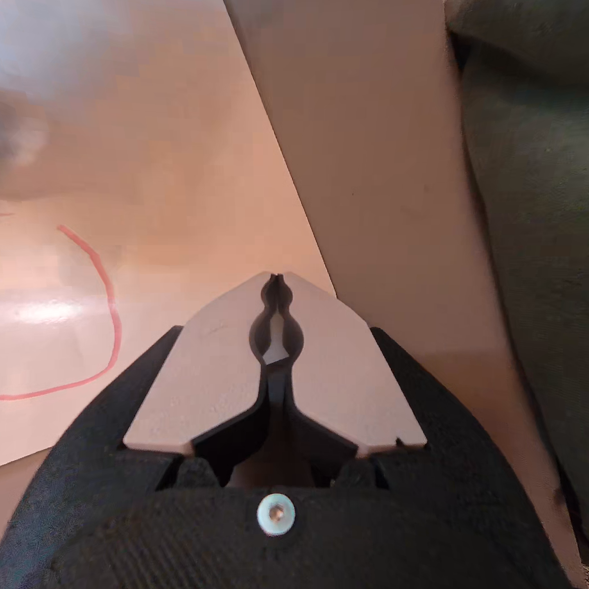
I'm checking: pixel (x=465, y=19) further than 20 inches from the camera? Answer yes or no.
=> No.
Tell me how far into the scene pixel (x=540, y=154) sits, measured from the camera. Roughly is fine.
=> 6 inches.
Pixel (x=444, y=360) — depth? Roughly is fine.
=> 6 inches.
Camera-to-pixel (x=211, y=224) range? Roughly is fine.
=> 6 inches.
Can you tell how far pixel (x=222, y=251) is from the camera? Roughly is fine.
=> 6 inches.
Distance of pixel (x=232, y=112) from the lens? Roughly is fine.
=> 6 inches.
Range to pixel (x=236, y=70)? Roughly is fine.
=> 6 inches.
